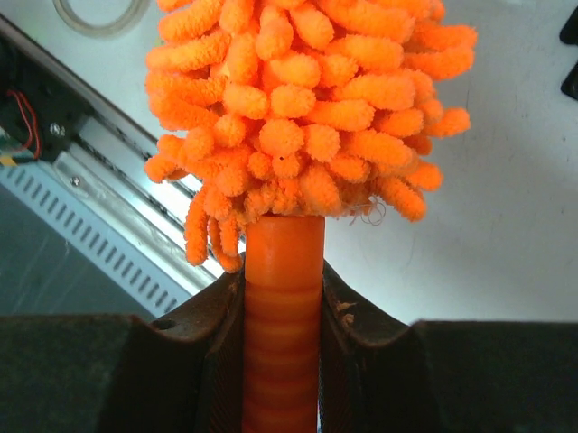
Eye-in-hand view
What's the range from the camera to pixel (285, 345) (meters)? About 0.108 meters from the camera.
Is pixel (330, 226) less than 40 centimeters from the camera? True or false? True.
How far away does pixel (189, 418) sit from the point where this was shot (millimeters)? Looks like 66 millimeters.
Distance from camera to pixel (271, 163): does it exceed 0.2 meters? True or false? False.
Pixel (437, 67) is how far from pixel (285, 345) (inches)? Straight line: 3.6 inches.
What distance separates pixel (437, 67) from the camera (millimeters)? The camera is 101 millimeters from pixel (437, 67).
